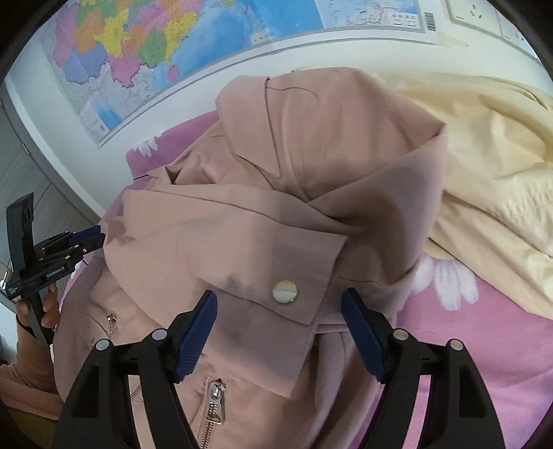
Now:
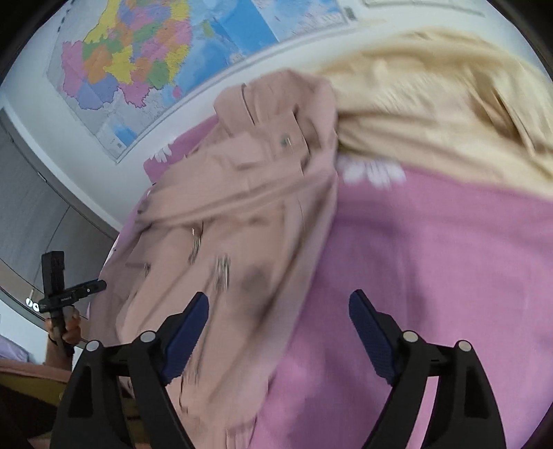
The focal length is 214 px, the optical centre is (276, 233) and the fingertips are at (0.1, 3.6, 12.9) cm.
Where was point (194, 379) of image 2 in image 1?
out of view
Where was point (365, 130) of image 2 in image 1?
[458, 223]
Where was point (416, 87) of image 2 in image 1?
[548, 199]
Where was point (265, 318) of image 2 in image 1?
out of view
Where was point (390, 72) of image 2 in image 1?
[508, 140]
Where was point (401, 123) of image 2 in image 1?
[508, 237]
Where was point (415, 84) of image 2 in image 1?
[547, 192]
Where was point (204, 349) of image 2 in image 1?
out of view
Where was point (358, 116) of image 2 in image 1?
[459, 203]
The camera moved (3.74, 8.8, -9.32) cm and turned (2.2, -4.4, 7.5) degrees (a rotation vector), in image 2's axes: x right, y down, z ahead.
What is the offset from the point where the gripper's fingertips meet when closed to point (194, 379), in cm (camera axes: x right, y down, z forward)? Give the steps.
Match in image 1: out of view, so can't triangulate
Depth ~ 14.7 cm
Right of the camera ~ -7.3 cm
Down from the camera ~ 13.0 cm
Offset = (right, down, depth) - fingertips = (-7.3, 13.0, 14.7) - (0.1, 3.6, 12.9) = (-7.4, 9.4, 1.8) cm
Between the fingers? no
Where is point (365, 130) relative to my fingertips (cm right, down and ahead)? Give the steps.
Match in image 1: (458, 223)
Lens distortion: too large to triangulate
Depth ~ 18.7 cm
Right of the camera ~ 9.2 cm
Down from the camera ~ -10.6 cm
Offset = (right, down, depth) - fingertips = (9.2, -10.6, 18.7) - (0.1, 3.6, 12.9) = (9.1, -14.2, 5.8) cm
Between the fingers? no
